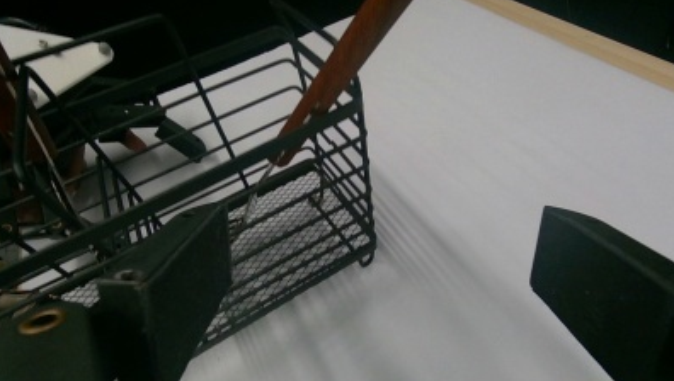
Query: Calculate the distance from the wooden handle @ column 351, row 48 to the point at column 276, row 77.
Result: 0.288 metres.
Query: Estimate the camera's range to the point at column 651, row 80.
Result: 0.337 metres.
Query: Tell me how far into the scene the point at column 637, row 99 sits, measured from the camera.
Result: 0.299 metres.
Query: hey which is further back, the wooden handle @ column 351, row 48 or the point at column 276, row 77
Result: The point at column 276, row 77.
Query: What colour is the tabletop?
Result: White
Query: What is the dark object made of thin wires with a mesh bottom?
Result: A wire basket
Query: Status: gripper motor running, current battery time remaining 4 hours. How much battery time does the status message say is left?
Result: 4 hours
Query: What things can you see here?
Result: A dark wire basket, a utensil with a wooden handle, a white tabletop, dark gripper fingers and part of another robot arm.
